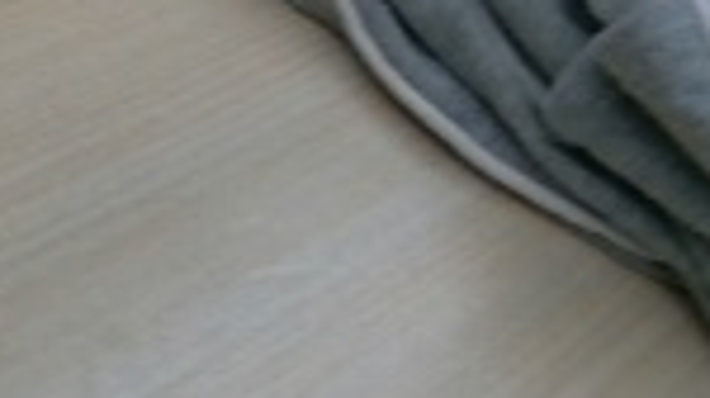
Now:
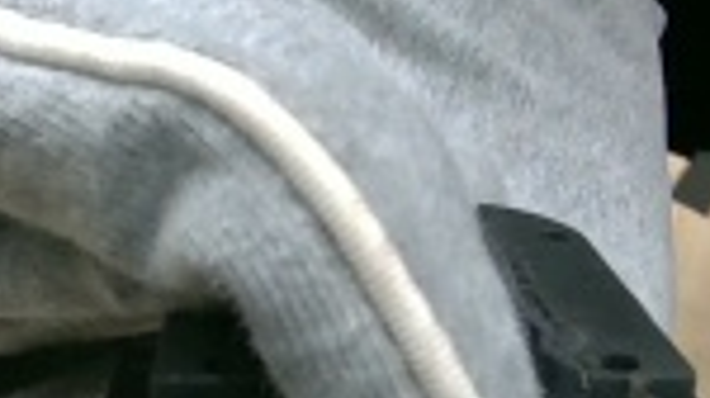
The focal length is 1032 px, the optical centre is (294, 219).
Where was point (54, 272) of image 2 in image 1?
moved
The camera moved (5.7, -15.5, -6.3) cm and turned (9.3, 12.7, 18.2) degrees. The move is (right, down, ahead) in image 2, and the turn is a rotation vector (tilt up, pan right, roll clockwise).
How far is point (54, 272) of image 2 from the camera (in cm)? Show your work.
Match in image 1: it moved, so can't triangulate
Depth ≈ 9.0 cm
